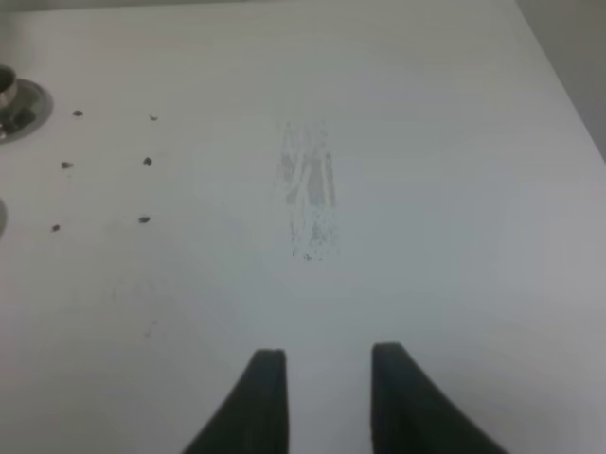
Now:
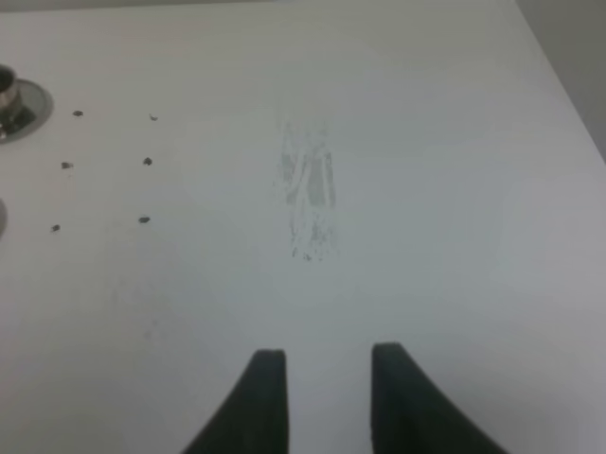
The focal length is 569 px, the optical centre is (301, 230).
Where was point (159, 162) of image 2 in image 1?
[158, 161]
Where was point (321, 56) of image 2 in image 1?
[321, 57]
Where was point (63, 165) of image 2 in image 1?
[63, 164]
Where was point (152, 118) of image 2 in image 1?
[152, 118]
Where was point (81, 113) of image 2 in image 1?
[81, 113]
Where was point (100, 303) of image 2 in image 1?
[100, 302]
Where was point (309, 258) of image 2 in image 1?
[308, 258]
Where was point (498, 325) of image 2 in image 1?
[498, 325]
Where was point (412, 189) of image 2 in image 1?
[411, 189]
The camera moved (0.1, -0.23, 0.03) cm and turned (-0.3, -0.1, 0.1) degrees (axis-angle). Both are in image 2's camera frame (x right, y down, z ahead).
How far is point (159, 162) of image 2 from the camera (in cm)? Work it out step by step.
In image 1: (158, 161)
Lens distortion: small
With the camera's turn undone = (158, 161) rotated by (0.3, 0.1, -0.1) degrees = (159, 158)
Shift in y = 158 − 162 = -4 px, too small to triangulate
Depth by eye ≈ 50.6 cm
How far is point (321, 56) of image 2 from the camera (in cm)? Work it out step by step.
In image 1: (321, 57)
Lens distortion: small
With the camera's turn undone = (321, 57) rotated by (0.3, 0.1, -0.1) degrees = (322, 54)
Shift in y = 54 − 56 = -2 px, too small to triangulate
Depth by eye ≈ 60.5 cm
